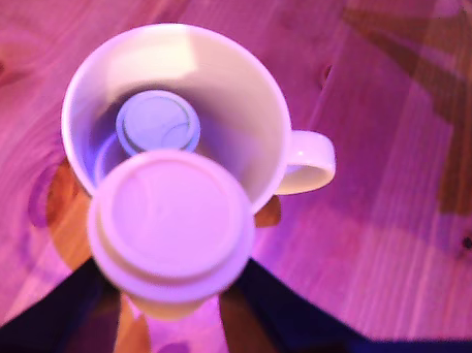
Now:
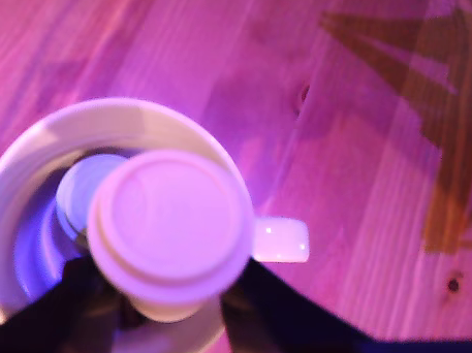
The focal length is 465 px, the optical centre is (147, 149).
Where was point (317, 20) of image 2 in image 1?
[337, 13]
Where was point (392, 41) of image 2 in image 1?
[404, 34]
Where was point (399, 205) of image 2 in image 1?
[414, 170]
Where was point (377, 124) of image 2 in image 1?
[392, 101]
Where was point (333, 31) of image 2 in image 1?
[351, 23]
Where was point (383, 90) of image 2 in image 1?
[397, 73]
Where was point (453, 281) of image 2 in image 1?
[468, 239]
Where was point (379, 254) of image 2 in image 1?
[397, 211]
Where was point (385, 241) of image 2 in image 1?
[403, 200]
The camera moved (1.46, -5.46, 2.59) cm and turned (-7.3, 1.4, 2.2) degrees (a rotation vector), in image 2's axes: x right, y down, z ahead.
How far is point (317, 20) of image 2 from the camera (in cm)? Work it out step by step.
In image 1: (337, 13)
Lens distortion: small
Without the rotation = (337, 13) rotated by (7.3, -1.4, -2.2) degrees = (326, -60)
Parallax in y = -60 − 20 = -80 px
Pixels from centre = -60 − 149 = -209 px
Depth = (focal length × move down − pixels from centre × move ahead) ÷ parallax = (465 × (-5.46) − (-209) × 2.59) ÷ (-80) = (-2538.9 − (-541.31)) ÷ (-80) = -1997.59 ÷ (-80) = 25.0 cm
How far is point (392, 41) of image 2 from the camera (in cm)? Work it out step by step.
In image 1: (404, 34)
Lens distortion: small
Without the rotation = (404, 34) rotated by (7.3, -1.4, -2.2) degrees = (394, -39)
Parallax in y = -39 − 41 = -80 px
Pixels from centre = -39 − 149 = -188 px
Depth = (focal length × move down − pixels from centre × move ahead) ÷ parallax = (465 × (-5.46) − (-188) × 2.59) ÷ (-80) = (-2538.9 − (-486.92)) ÷ (-80) = -2051.98 ÷ (-80) = 25.6 cm
